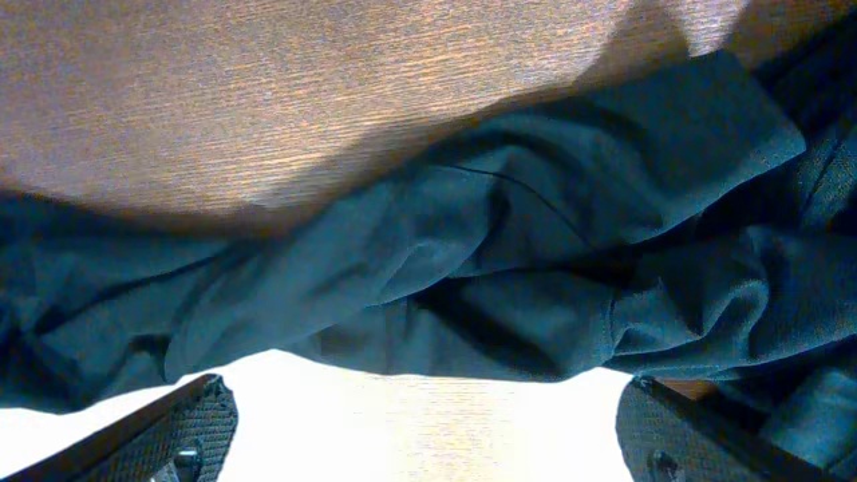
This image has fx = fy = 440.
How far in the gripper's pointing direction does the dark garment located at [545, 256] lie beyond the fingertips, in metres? 0.095 m
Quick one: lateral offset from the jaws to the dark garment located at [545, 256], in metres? 0.051 m right
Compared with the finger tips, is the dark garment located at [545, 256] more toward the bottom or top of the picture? top
